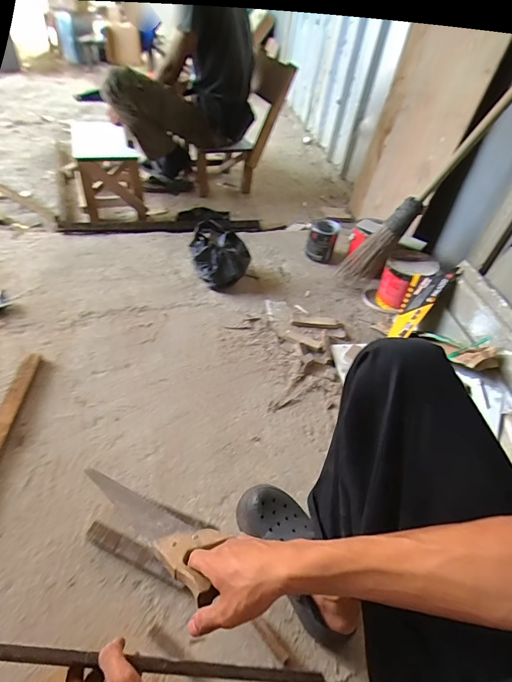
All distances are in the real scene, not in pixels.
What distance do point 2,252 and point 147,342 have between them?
661mm

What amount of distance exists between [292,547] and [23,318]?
101.2 centimetres

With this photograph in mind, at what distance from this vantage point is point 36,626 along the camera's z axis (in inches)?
23.74

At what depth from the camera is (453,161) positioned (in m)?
1.033

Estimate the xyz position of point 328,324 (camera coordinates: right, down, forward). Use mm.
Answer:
(224, -50, 1164)

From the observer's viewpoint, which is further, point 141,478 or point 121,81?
point 121,81

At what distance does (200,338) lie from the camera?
1.090 m

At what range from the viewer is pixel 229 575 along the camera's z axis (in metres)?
0.373

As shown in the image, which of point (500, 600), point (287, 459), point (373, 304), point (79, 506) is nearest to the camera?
point (500, 600)

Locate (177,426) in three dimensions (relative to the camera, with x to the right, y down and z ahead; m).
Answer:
(-0.180, 0.197, 0.871)

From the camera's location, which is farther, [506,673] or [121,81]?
[121,81]

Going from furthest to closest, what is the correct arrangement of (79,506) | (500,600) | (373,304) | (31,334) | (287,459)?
(373,304)
(31,334)
(287,459)
(79,506)
(500,600)

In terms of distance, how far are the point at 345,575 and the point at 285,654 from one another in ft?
1.276

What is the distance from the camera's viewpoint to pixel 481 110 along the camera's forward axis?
3.144ft

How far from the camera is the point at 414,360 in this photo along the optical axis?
39.5 cm

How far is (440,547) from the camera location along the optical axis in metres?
0.321

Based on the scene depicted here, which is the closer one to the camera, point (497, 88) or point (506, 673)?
point (506, 673)

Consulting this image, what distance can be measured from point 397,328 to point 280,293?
0.393 metres

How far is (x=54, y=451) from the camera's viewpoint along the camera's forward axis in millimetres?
809

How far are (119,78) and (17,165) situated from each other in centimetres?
84.4

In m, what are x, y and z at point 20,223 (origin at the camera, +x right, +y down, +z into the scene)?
(-0.912, -0.455, 1.468)

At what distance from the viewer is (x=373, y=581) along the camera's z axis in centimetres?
33.1

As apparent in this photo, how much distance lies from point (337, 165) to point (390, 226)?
3.801ft
